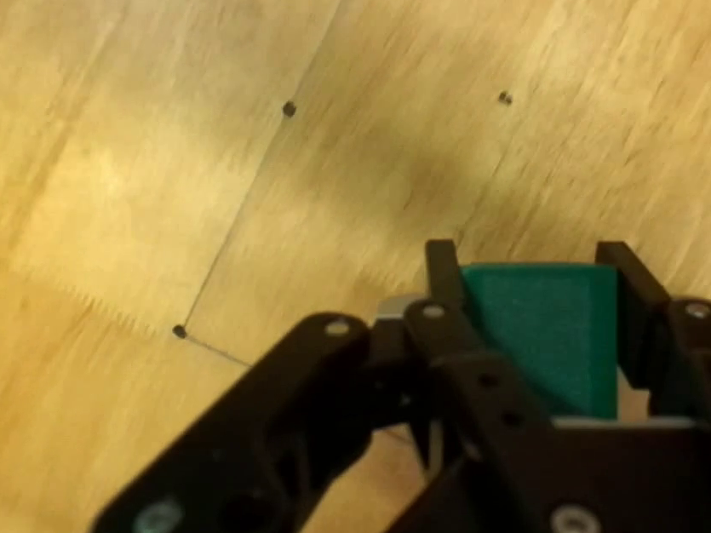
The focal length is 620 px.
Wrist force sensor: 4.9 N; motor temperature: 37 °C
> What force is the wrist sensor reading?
4.9 N
> Is the green block at pixel <549, 329> more remote from the camera than point <425, 117>? Format: JSON
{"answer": false}
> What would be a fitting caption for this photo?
Robot gripper holding a green block over wood
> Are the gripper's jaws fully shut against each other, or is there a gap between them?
Partly open, around an object
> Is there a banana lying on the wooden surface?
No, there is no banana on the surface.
